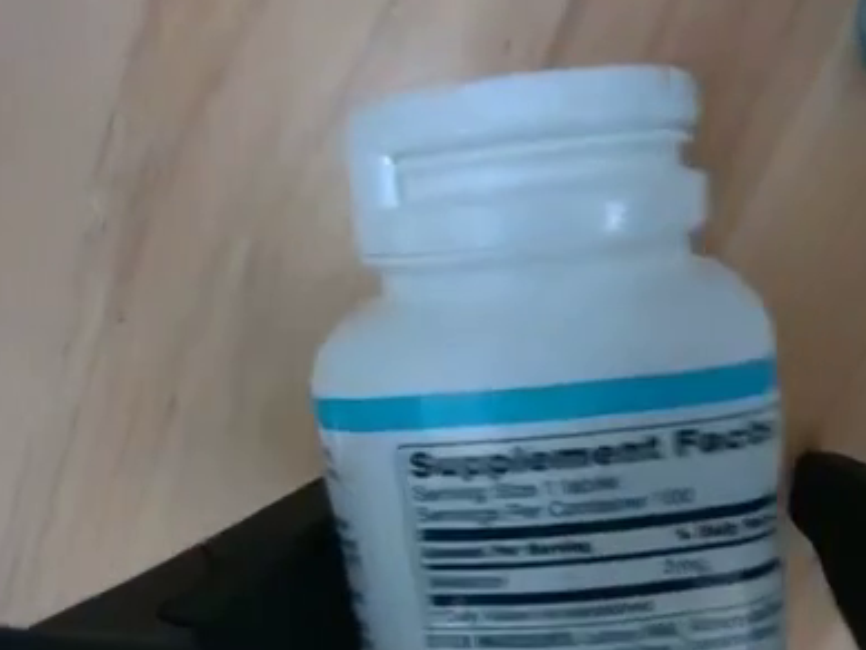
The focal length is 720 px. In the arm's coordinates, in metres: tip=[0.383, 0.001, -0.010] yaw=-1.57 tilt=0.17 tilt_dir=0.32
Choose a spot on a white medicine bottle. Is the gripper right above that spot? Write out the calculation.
White medicine bottle: pixel (550, 464)
Going straight down, the gripper lands at: (600, 485)
Error right in the image: about -0.006 m
Error up in the image: about 0.016 m
Image right, in the arm's axes = (cos(yaw), sin(yaw)) = (cos(-1.57), sin(-1.57)) = (0.001, -1.000)
Image up, in the arm's axes = (-sin(yaw), cos(yaw)) = (1.000, 0.001)
Move = error right * image right + error up * image up = -0.006 * (0.001, -1.000) + 0.016 * (1.000, 0.001) = (0.016, 0.006) m
Target = tip + move = (0.383, 0.001) + (0.016, 0.006) = (0.399, 0.007) m
Length of the move = sqrt(0.016^2 + 0.006^2) = 0.017 m
Lined up (within 0.02 m)? 0.017 < 0.02, so yes
